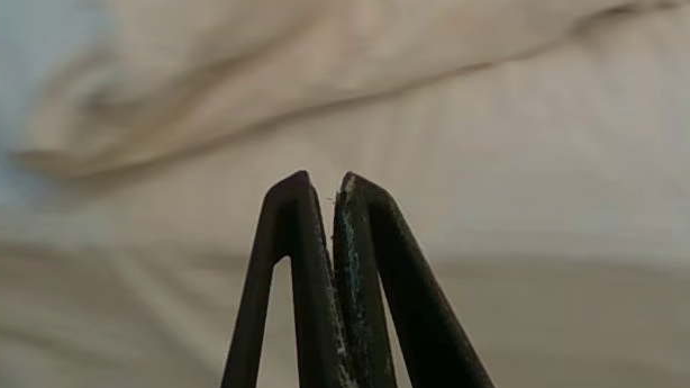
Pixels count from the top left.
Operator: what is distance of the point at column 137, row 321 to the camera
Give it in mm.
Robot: 377
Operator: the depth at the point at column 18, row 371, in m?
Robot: 0.398
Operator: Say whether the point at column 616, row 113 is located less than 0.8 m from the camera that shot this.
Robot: Yes.
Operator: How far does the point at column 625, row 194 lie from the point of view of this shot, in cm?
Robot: 37.2
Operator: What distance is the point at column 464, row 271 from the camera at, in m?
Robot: 0.360
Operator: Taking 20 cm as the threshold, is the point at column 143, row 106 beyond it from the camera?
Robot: Yes.
